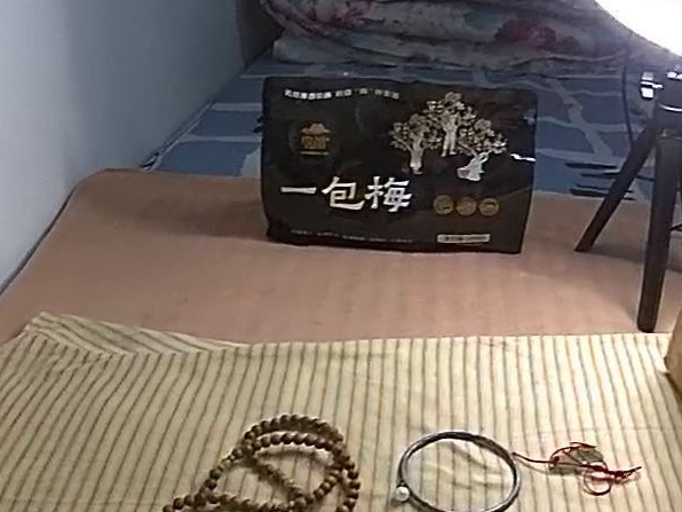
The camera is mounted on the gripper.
Q1. Rotating the image by a full turn, which half holds the red-corded pendant, left or right?
(1) right (2) left
A1. (1)

Q2. After flipping this image so top swaps with bottom, is the red-corded pendant on the left or right?
(1) left (2) right
A2. (2)

